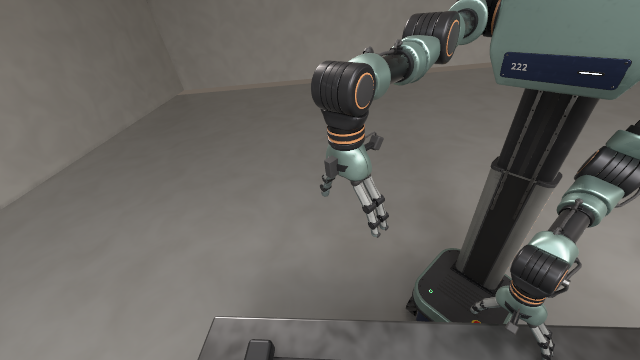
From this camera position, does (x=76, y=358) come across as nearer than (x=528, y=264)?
No

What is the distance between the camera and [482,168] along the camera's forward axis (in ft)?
8.286

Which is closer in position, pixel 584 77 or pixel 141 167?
pixel 584 77

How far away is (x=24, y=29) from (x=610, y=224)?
6.358m

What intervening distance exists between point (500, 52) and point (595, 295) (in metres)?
1.732

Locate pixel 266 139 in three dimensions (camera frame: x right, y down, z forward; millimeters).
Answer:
(-756, -572, 3554)

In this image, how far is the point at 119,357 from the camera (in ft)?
4.874

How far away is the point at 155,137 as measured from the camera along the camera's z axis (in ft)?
13.229

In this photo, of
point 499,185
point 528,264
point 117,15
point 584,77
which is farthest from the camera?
point 117,15

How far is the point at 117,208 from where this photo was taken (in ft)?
8.675

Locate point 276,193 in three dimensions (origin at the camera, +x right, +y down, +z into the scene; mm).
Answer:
(-443, 137, 2559)

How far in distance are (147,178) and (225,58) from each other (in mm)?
3746

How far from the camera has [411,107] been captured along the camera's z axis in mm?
3897

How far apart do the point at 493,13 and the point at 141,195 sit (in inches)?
129.48

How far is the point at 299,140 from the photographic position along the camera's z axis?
11.231ft

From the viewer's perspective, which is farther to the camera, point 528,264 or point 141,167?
point 141,167

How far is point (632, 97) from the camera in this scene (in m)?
3.384

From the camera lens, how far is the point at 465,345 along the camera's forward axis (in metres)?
0.606

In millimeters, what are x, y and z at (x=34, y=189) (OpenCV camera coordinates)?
(-3564, 119, 3138)

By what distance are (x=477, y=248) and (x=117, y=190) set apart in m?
3.556

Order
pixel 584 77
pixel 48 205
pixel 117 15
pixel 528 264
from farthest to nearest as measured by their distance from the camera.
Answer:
pixel 117 15 → pixel 48 205 → pixel 584 77 → pixel 528 264

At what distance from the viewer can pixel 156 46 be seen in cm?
531.3

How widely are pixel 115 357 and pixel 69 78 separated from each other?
4.077 meters
